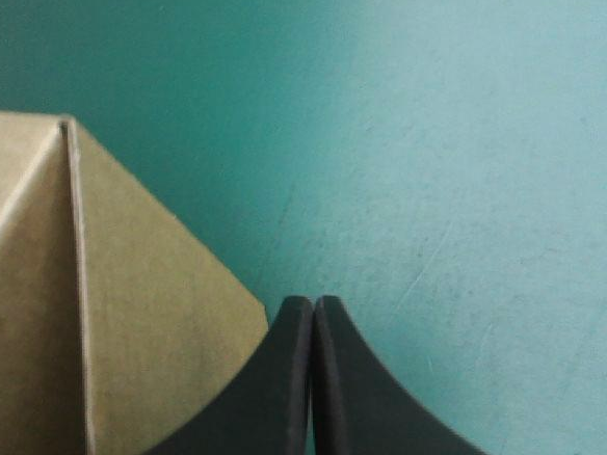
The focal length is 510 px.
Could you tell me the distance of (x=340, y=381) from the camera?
0.084 m

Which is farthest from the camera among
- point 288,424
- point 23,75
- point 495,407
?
point 23,75

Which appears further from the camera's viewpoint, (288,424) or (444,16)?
(444,16)

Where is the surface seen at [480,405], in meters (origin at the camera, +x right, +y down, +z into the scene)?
(0.086, 0.086, 0.257)

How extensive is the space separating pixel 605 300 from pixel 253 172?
0.196 m

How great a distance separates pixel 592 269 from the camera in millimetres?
260

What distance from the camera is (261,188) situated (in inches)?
11.75

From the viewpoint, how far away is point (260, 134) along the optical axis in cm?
30.6

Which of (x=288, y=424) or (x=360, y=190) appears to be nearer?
(x=288, y=424)

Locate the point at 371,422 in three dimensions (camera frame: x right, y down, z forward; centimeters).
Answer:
(0.9, 2.7, 7.2)

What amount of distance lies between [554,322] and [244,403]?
0.739 feet

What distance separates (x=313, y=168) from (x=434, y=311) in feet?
0.337

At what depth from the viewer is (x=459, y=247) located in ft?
0.894

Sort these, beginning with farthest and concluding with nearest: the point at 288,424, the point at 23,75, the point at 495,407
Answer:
the point at 23,75, the point at 495,407, the point at 288,424

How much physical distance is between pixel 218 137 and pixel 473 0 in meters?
0.173

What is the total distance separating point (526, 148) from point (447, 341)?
112 millimetres

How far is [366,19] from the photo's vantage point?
0.310 meters

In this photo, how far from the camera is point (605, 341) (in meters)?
0.253

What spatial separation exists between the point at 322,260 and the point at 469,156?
0.099m

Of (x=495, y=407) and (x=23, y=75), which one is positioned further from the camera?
(x=23, y=75)

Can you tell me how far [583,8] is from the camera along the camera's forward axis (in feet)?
0.947

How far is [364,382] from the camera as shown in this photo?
0.274 feet

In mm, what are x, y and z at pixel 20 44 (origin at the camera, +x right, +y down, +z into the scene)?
(-194, -126, 349)
